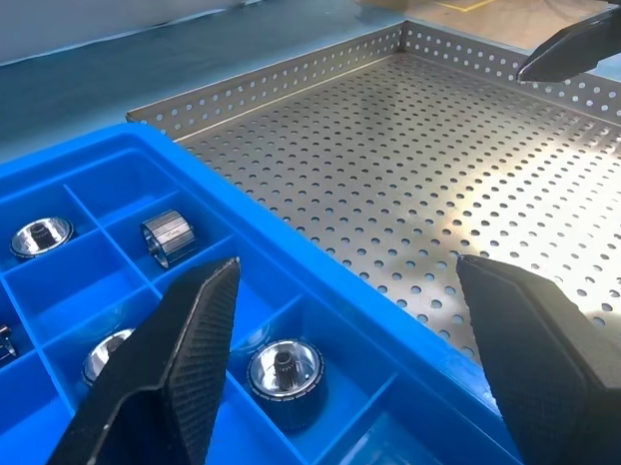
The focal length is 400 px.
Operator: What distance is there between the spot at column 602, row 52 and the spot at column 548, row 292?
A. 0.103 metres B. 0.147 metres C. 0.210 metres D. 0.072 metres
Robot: C
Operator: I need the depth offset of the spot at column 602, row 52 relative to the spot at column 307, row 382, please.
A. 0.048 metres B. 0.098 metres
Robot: A
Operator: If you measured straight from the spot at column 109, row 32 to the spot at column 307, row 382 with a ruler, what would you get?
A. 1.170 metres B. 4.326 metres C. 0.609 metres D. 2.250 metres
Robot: C
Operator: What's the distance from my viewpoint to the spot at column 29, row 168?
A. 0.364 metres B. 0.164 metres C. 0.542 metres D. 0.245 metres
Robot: D
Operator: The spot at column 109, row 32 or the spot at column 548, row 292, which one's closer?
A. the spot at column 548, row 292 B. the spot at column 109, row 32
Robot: A
